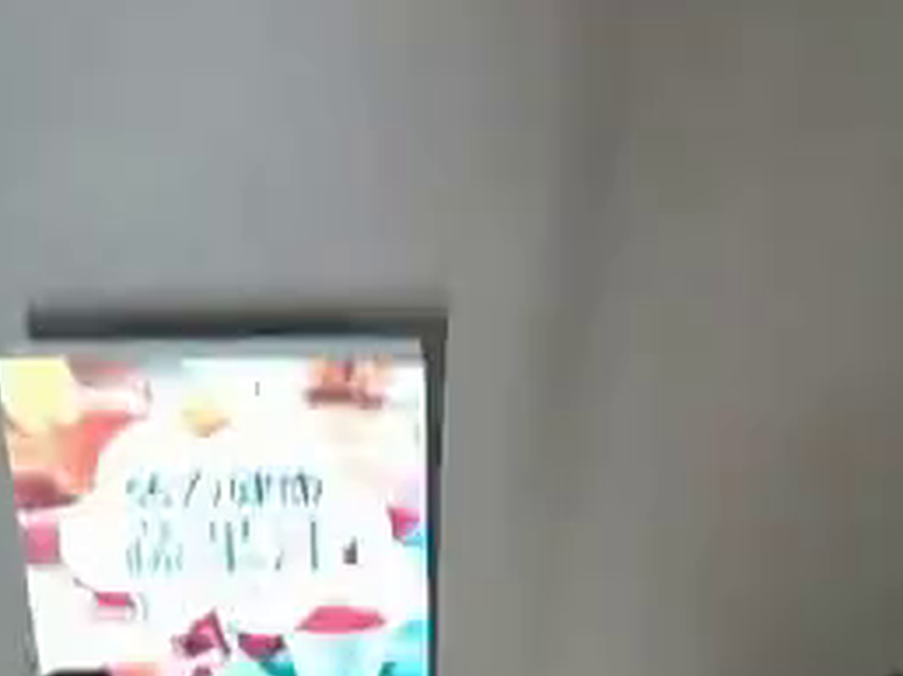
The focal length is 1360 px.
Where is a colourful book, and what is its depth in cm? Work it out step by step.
Position in the image: (218, 495)
Edges: (26, 581), (431, 574)
Span in pixels = sqrt((431 - 26)**2 + (581 - 574)**2) = 405 px
True span ~ 17.4 cm
Depth = focal length * true span / span in pixels = 1360 * 17.4 / 405 = 58.4 cm
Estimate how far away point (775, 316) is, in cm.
60.7
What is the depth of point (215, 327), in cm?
58.4
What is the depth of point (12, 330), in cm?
57.4
